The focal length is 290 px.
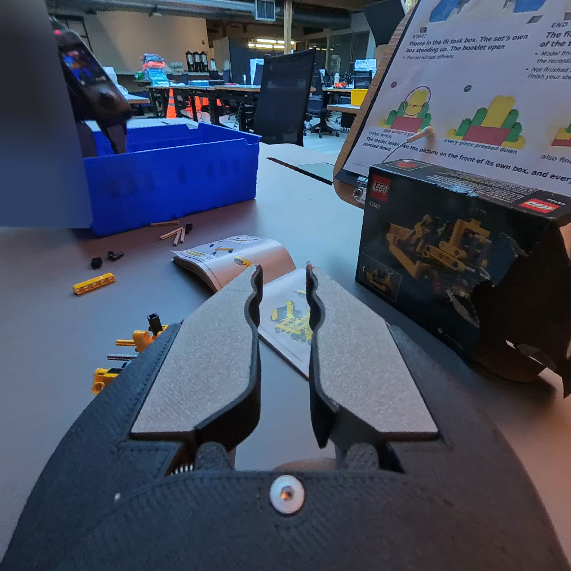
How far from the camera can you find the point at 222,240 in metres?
0.383

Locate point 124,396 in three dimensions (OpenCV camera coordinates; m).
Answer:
(-0.039, 0.027, 0.070)

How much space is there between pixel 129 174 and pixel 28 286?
6.91 inches

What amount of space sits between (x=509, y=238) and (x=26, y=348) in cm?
36.3

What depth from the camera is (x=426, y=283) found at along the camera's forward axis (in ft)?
0.801

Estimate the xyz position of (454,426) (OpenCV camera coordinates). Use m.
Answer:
(0.038, 0.032, 0.064)

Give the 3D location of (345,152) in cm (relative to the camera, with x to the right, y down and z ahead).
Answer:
(8.0, -17.5, 39.0)

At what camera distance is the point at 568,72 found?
0.238 metres

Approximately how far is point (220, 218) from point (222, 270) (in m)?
0.191

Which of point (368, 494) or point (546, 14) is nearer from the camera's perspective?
point (368, 494)

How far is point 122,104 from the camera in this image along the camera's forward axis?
1.195ft

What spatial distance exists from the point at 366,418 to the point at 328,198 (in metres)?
0.525

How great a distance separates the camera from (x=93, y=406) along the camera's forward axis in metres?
0.068

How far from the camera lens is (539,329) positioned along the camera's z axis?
200mm

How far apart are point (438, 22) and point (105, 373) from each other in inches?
17.66

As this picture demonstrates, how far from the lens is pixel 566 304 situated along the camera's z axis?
0.172m

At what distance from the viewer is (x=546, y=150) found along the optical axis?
0.794ft

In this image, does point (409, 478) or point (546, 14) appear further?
point (546, 14)

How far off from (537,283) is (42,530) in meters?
0.239

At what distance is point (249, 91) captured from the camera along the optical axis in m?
3.185
